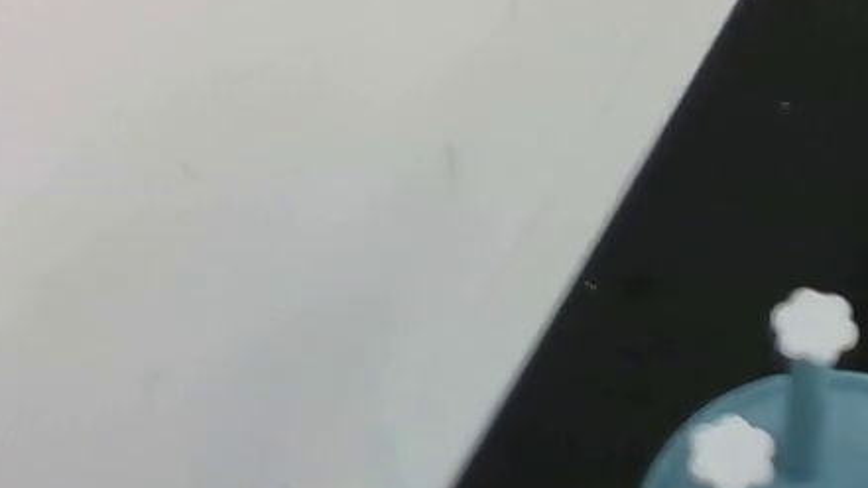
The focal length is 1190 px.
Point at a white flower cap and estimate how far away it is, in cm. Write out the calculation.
Location: (731, 453)
Edge pixels: (689, 456), (772, 456)
Span in pixels = 772 - 689 = 83 px
Physical span ~ 3.1 cm
Distance from the camera = focal length * physical span / span in pixels = 1190 * 3.1 / 83 = 44.4 cm
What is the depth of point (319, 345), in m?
0.458
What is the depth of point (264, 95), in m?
0.375
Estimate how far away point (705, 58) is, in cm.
71.0
